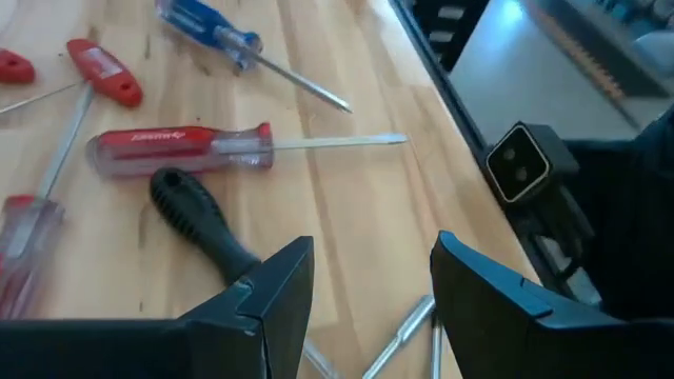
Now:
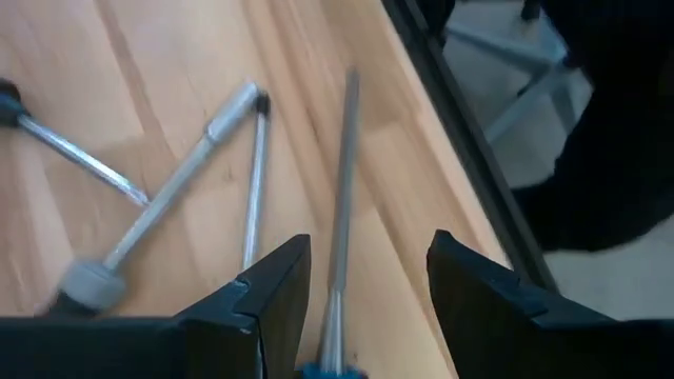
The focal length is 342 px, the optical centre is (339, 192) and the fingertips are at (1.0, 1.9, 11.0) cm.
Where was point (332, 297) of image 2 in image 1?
out of view
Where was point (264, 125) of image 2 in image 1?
[440, 335]
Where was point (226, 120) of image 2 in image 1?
[413, 326]
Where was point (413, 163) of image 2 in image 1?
out of view
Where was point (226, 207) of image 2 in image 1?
out of view
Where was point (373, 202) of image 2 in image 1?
out of view
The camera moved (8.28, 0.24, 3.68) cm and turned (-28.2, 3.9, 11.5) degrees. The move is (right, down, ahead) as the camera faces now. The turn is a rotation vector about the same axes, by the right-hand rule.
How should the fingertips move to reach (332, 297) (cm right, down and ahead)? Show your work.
Match in image 1: out of view, so can't triangulate
Depth by eye ≈ 16.0 cm
Right of the camera = (x − centre x) × depth / focal length = (332 − 339) × 16.0 / 342 = -0.3 cm
Down from the camera = (y − centre y) × depth / focal length = (297 − 192) × 16.0 / 342 = 4.9 cm
From the fingertips = (right, down, depth) − fingertips = (-0.3, 4.9, 16.0) − (1.0, 1.9, 11.0) = (-1.3, 3.0, 5.0) cm
Would closing now pinch that exact spot? no
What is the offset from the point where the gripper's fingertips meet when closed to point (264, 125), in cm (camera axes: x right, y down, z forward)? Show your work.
Match in image 1: (440, 335)
Lens distortion: small
Corrected for the turn = (440, 335) rotated by (28.2, -3.9, -11.5) degrees = (418, 140)
Parallax in x = 418 − 264 = 154 px
Pixels from centre = 418 − 339 = 79 px
Depth = (focal length × move right − pixels from centre × move ahead) / parallax = (342 × 8.28 − 79 × 3.68) / 154 = (2831.76 − 290.72) / 154 = 2541.04 / 154 = 16.5 cm
Right of the camera = (x − centre x) × depth / focal length = (264 − 339) × 16.5 / 342 = -3.6 cm
Down from the camera = (y − centre y) × depth / focal length = (125 − 192) × 16.5 / 342 = -3.2 cm
From the fingertips = (right, down, depth) − fingertips = (-3.6, -3.2, 16.5) − (1.0, 1.9, 11.0) = (-4.6, -5.1, 5.5) cm
Would closing now pinch that exact spot? no
